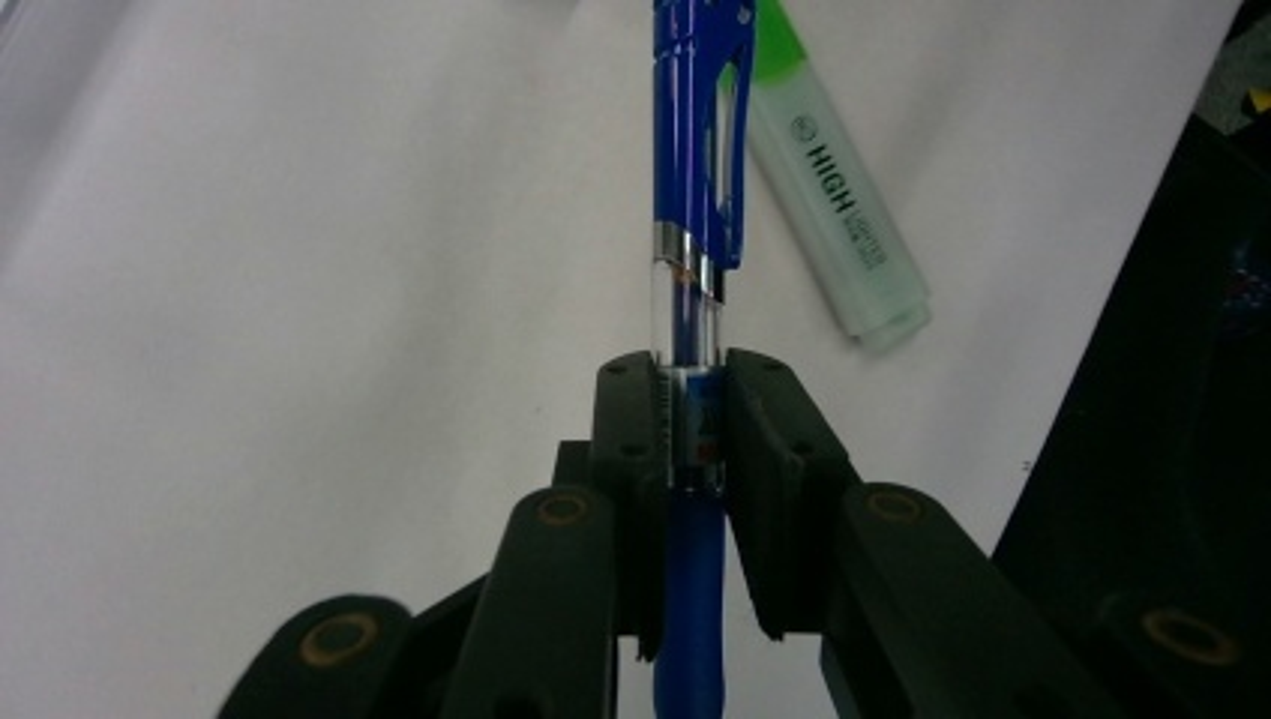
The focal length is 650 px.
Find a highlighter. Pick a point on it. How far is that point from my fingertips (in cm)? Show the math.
Where the fingertips would meet: at (690, 402), depth ~ 11.4 cm
Highlighter: at (837, 211), depth ~ 17.7 cm
Ahead = object depth - fingertip depth = 17.7 - 11.4 = 6.3 cm
Right of the fingertips ~ 4.6 cm
Down from the fingertips ~ -4.8 cm
Distance = sqrt(ahead**2 + right**2 + down**2) = sqrt(6.3**2 + 4.6**2 + (-4.8)**2) = 9.2 cm
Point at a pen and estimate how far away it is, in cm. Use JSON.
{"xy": [699, 166], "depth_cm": 8.4}
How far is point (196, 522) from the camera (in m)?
0.17
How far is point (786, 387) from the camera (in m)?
0.09
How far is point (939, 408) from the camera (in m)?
0.20
